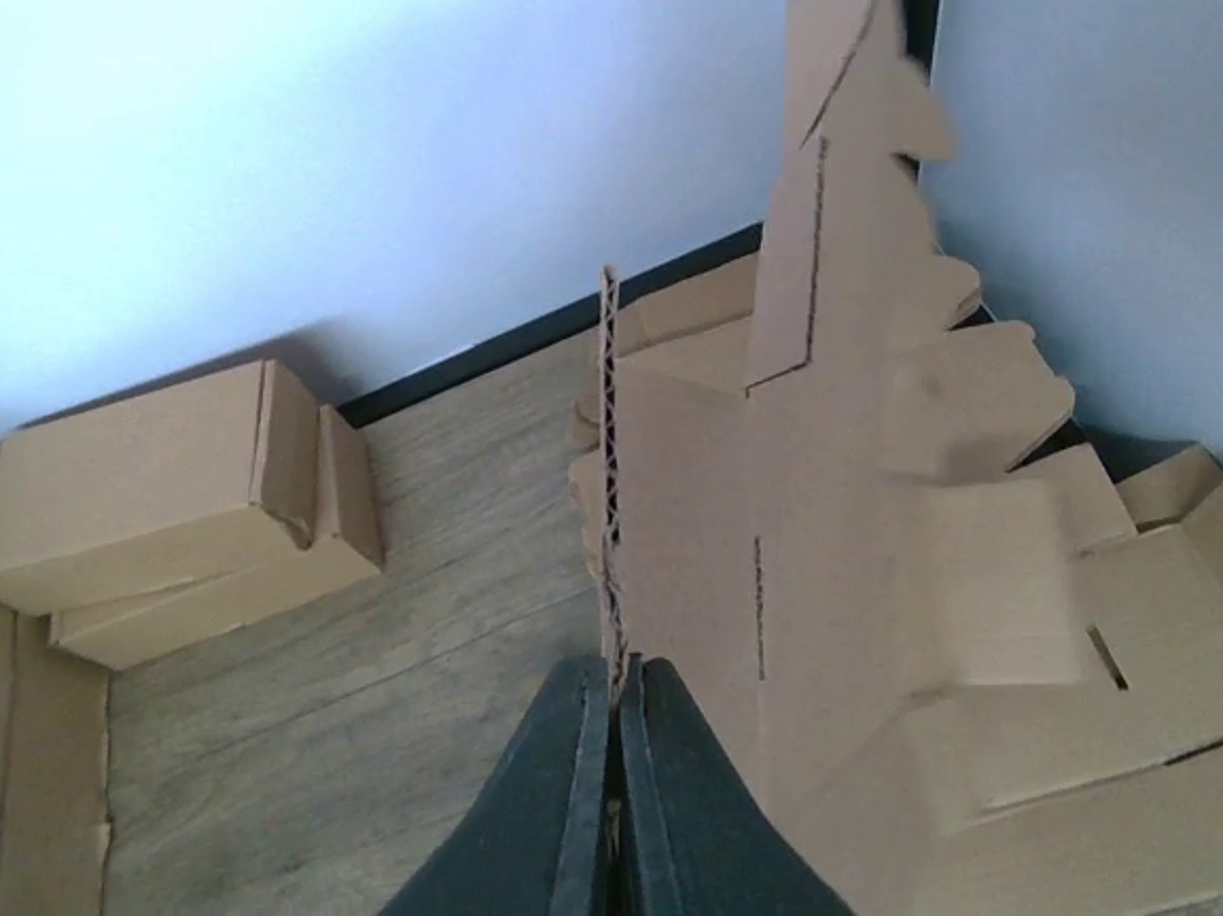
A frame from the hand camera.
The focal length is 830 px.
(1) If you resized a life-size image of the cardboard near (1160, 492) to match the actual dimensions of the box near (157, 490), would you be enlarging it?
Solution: Yes.
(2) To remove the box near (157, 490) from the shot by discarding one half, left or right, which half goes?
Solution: Left.
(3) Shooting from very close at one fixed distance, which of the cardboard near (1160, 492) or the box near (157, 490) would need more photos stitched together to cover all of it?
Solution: The box.
